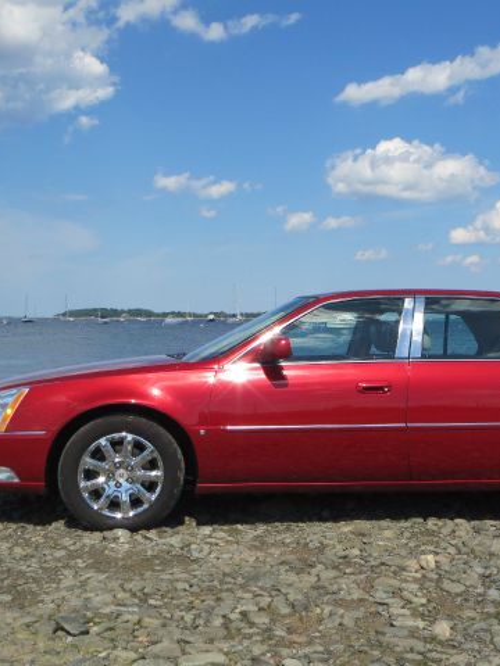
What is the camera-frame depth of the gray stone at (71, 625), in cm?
351.3
